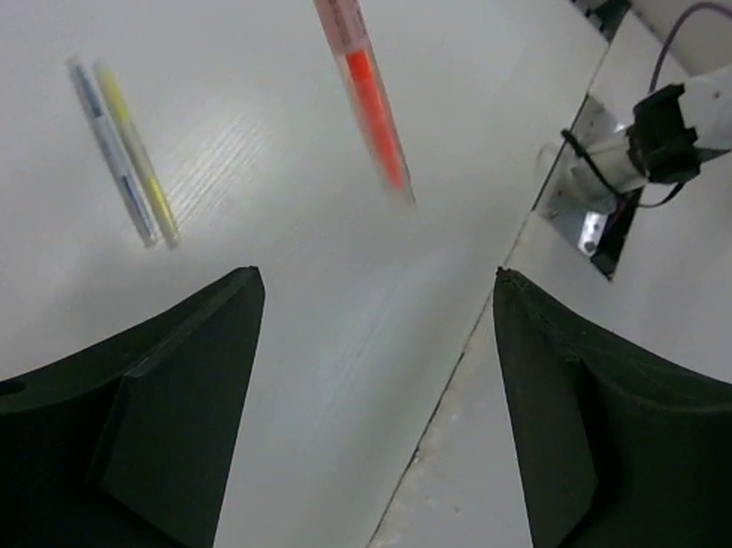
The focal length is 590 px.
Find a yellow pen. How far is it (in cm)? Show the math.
Pixel: (162, 212)
Edges: (97, 62), (177, 246)
Apparent size = sqrt((177 - 97)^2 + (246 - 62)^2) = 201 px
Real size: about 15.4 cm
Distance = focal length * real size / apparent size = 590 * 15.4 / 201 = 45.2 cm
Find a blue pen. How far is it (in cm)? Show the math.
Pixel: (105, 135)
Edges: (73, 58), (153, 243)
Apparent size = sqrt((153 - 73)^2 + (243 - 58)^2) = 202 px
Real size: about 15.3 cm
Distance = focal length * real size / apparent size = 590 * 15.3 / 202 = 44.7 cm
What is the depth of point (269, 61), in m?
0.521
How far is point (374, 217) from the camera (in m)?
0.529
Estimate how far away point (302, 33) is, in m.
0.547
